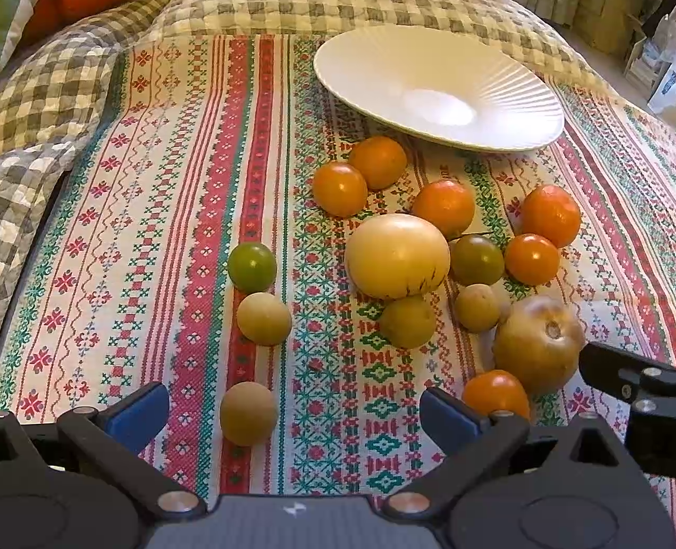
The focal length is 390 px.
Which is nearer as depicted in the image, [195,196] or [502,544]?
[502,544]

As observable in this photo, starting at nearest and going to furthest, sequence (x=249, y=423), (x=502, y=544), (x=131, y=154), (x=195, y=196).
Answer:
(x=502, y=544) < (x=249, y=423) < (x=195, y=196) < (x=131, y=154)

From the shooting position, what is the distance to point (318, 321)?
20.9 cm

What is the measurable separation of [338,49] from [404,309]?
0.25 m

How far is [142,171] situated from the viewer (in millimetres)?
273

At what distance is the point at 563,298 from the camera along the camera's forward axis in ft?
0.73

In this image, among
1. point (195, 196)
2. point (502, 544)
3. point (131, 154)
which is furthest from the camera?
point (131, 154)

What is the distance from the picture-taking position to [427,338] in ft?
0.63

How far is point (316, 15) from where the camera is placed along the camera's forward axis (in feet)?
1.12

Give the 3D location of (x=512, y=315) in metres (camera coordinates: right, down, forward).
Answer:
(0.088, 0.019, 0.182)

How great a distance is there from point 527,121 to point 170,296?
304 mm

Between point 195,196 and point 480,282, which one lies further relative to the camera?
point 195,196

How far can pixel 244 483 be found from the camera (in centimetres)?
15.8

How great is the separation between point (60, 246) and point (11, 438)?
0.717ft

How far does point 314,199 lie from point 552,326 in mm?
158

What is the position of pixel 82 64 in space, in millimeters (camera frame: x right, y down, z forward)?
(-231, -204, 271)

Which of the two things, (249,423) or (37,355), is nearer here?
(249,423)

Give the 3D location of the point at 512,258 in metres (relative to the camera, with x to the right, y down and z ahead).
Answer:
(0.105, -0.011, 0.220)

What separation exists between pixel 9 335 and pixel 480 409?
0.28 m

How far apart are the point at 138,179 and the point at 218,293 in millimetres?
130

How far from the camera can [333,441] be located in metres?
0.17

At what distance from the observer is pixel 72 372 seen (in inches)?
7.04

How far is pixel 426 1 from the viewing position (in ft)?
1.19
